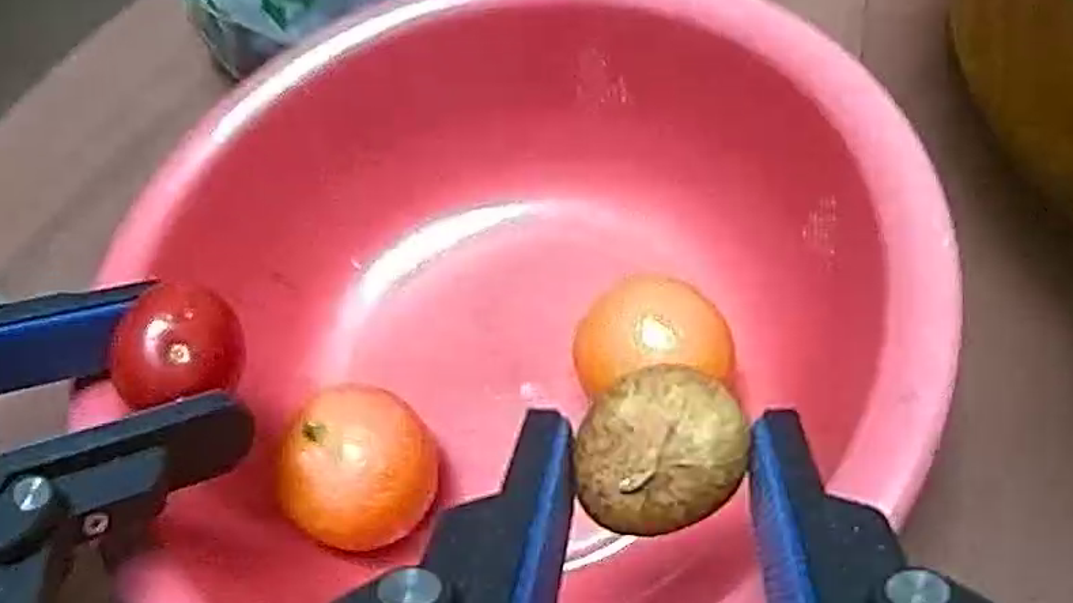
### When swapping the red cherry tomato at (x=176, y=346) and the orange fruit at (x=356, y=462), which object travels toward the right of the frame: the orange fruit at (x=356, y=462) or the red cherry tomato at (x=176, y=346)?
the red cherry tomato

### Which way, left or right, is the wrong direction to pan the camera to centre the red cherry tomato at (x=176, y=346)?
right

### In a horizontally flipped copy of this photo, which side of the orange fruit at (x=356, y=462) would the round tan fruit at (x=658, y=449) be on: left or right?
left

